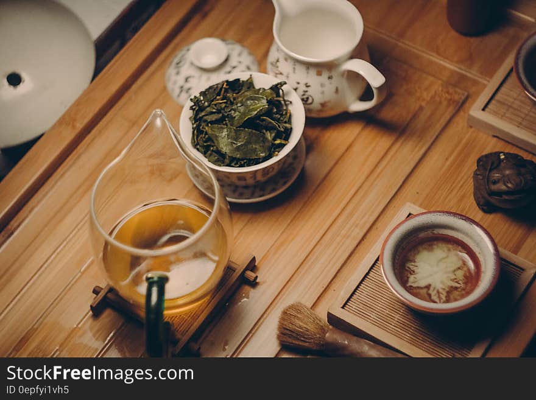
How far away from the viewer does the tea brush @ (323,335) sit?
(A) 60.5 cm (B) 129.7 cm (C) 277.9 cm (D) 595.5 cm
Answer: A
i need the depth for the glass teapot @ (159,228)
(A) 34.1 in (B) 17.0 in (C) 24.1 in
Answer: C
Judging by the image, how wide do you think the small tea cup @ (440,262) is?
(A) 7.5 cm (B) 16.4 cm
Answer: A
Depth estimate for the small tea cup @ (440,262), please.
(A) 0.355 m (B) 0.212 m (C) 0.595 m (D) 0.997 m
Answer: C
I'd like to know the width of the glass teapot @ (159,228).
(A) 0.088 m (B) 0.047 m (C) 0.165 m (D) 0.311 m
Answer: A
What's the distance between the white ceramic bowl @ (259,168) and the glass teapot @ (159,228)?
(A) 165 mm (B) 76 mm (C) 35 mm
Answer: B
